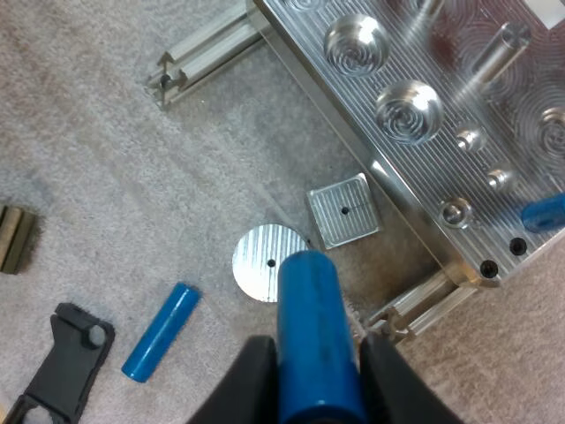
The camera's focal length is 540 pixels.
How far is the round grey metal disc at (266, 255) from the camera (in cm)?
33.9
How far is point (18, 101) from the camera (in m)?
0.374
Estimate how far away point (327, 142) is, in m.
0.379
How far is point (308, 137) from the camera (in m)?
0.379
